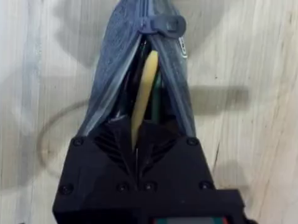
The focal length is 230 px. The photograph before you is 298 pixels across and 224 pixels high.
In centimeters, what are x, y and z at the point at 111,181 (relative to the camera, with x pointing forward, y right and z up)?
(12.7, -2.2, -3.9)

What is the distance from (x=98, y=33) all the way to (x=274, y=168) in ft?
0.87

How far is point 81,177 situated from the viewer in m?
0.13

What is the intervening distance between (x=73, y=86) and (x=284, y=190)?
0.937 feet

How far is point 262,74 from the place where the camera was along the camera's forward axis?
0.883 feet

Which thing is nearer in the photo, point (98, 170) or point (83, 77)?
point (98, 170)

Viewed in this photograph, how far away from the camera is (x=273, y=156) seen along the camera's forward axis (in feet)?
0.92

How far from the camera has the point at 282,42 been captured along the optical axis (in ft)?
0.87

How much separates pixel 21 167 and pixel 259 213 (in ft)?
1.00

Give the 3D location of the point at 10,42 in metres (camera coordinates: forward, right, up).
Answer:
(0.267, -0.170, 0.085)

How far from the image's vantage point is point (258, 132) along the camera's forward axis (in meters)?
0.28

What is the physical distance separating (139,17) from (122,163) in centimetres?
12.7

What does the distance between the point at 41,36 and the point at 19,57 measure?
38 mm

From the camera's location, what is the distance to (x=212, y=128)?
27.8 centimetres

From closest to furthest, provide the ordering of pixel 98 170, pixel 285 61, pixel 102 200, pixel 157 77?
pixel 102 200 < pixel 98 170 < pixel 157 77 < pixel 285 61

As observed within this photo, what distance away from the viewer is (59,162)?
11.26 inches

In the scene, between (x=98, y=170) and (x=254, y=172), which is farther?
(x=254, y=172)

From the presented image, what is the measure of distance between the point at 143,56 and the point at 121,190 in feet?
0.39

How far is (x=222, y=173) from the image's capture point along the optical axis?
11.20 inches

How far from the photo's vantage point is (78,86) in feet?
0.90

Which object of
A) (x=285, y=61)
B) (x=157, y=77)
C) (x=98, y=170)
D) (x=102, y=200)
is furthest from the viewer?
(x=285, y=61)

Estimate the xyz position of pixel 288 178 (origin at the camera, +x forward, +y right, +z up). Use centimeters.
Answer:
(28.4, 16.6, -7.9)

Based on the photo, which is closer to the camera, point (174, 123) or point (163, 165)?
point (163, 165)
